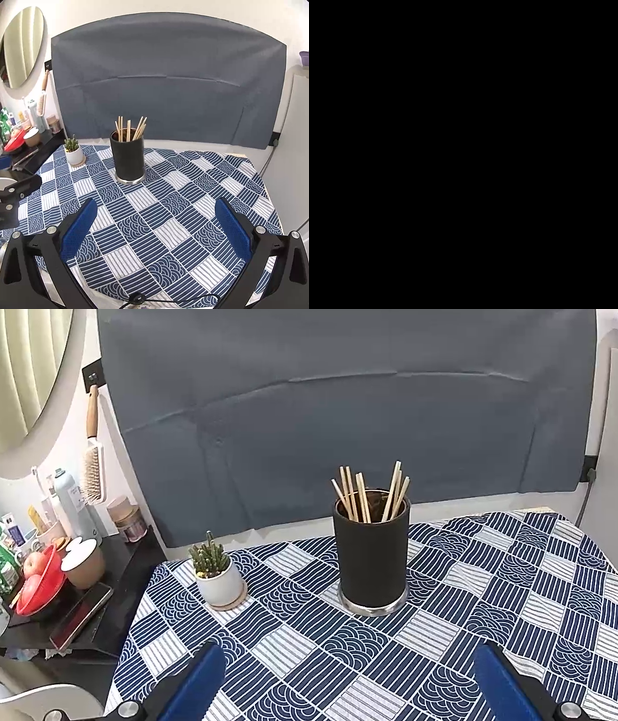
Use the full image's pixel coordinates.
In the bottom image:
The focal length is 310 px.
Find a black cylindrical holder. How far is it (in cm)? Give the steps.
Location: (371, 558)
Edges: (337, 558), (406, 556)
Apparent size = √((406 - 337)² + (558 - 556)²) = 69 px
True size ≈ 9.9 cm
Depth = focal length × true size / apparent size = 310 × 9.9 / 69 = 44.5 cm
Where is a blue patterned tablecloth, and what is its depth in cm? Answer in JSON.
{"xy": [399, 683], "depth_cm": 38.0}
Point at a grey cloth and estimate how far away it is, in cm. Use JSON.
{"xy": [349, 397], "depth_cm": 54.1}
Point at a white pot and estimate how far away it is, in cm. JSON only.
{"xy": [215, 573], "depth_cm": 47.9}
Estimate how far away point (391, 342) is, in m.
0.48
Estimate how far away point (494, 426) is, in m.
0.61
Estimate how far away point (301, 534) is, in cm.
71.7
